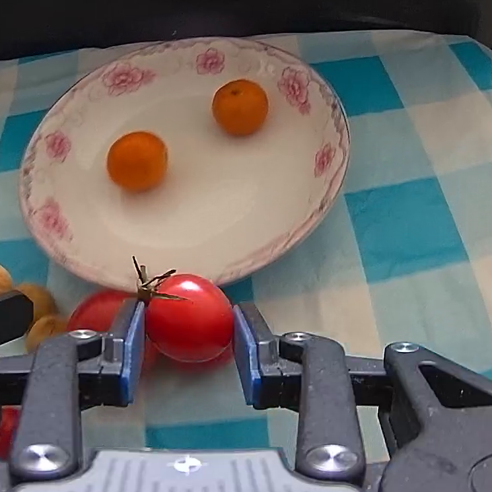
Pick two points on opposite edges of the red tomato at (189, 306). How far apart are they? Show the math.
True size ≈ 2.5 cm
Edge pixels: (189, 274), (189, 362)
Size in pixels = 362 - 274 = 88 px
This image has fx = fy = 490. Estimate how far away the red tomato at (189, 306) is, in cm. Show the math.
Distance = focal length · true size / size in pixels = 490 · 2.5 / 88 = 13.9 cm
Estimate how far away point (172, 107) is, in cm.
31.0
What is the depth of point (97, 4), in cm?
34.1
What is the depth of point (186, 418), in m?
0.207
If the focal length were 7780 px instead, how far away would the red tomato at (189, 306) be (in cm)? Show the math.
Distance = focal length · true size / size in pixels = 7780 · 2.5 / 88 = 221.0 cm
